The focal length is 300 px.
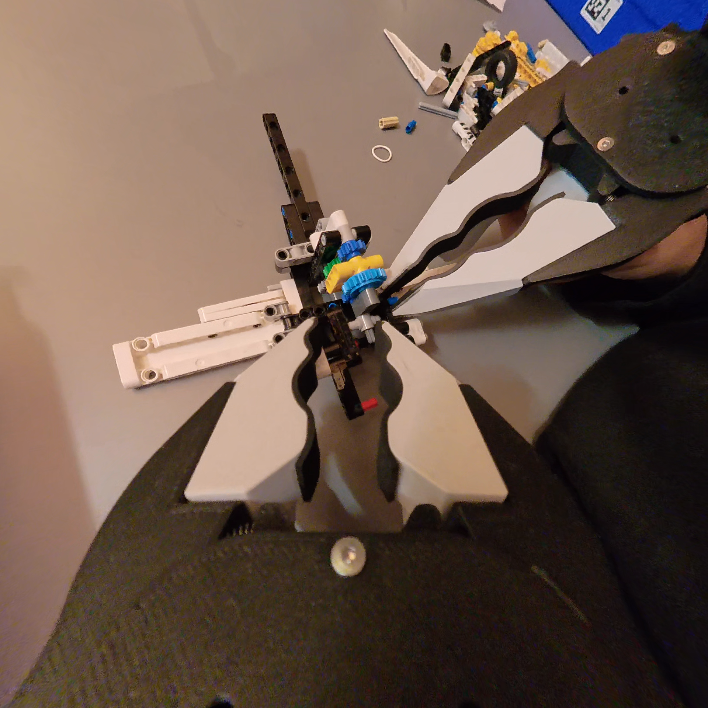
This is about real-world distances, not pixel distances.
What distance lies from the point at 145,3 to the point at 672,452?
1.529 feet

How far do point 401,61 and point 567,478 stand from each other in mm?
387

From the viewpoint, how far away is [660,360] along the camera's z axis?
0.634ft

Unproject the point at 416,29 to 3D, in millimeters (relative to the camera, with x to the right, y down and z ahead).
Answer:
(66, -343, 314)

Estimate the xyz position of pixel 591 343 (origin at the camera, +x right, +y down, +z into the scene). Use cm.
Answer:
(19.4, -0.8, 24.3)

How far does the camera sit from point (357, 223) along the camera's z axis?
220 millimetres

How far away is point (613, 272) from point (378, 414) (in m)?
0.161

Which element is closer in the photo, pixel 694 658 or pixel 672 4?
pixel 694 658

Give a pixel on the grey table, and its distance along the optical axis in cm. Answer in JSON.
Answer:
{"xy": [115, 115], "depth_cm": 19.5}

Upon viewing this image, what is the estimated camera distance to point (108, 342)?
0.155 meters

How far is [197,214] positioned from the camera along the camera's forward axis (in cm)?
19.0

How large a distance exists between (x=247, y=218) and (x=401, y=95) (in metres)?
0.204

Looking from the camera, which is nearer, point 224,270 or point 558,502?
point 558,502

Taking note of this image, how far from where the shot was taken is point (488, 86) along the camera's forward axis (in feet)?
1.002

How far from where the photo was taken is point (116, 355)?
148 mm

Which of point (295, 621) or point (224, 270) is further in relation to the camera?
point (224, 270)

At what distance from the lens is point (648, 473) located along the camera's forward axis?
0.156 m

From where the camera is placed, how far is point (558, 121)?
0.135 metres
